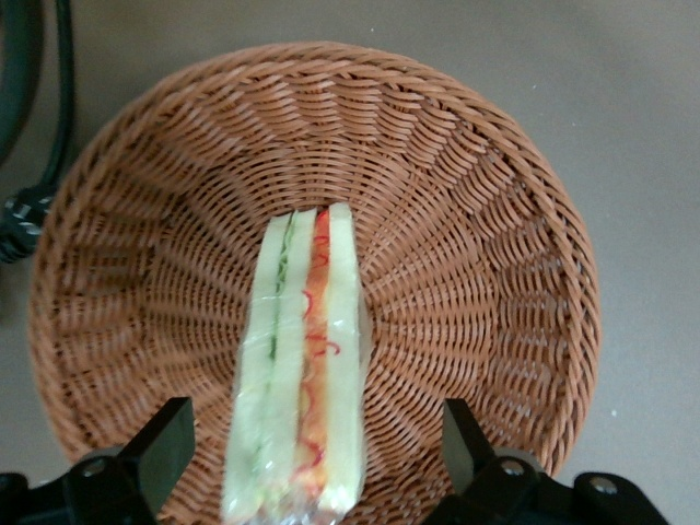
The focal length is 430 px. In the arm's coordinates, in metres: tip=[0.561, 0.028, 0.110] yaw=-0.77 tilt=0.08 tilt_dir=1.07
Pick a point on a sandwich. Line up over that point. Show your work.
Sandwich: pixel (301, 362)
Where the gripper would land: (321, 403)
Gap right in the image ≈ -0.010 m
Gap up in the image ≈ 0.013 m
Image right, in the arm's axes = (cos(yaw), sin(yaw)) = (cos(-0.77), sin(-0.77)) = (0.718, -0.696)
Image up, in the arm's axes = (-sin(yaw), cos(yaw)) = (0.696, 0.718)
Move = gap right × image right + gap up × image up = -0.010 × (0.718, -0.696) + 0.013 × (0.696, 0.718) = (0.002, 0.016) m
Goal = tip + move = (0.561, 0.028) + (0.002, 0.016) = (0.563, 0.044) m
Length of the move = √(0.002² + 0.016²) = 0.016 m
Lined up already (within 0.02 m)? 0.016 < 0.02, so yes
